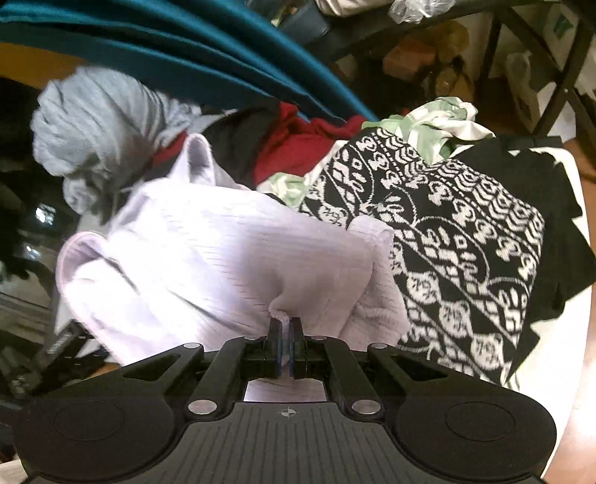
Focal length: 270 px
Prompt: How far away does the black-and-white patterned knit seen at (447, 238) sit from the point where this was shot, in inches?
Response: 7.6

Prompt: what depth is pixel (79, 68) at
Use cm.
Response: 28.4

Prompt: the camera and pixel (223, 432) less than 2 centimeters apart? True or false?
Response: false

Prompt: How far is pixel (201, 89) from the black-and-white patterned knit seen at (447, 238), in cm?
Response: 42.2

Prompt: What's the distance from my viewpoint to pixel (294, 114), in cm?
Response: 38.4

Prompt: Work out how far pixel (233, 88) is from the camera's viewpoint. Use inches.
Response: 15.2

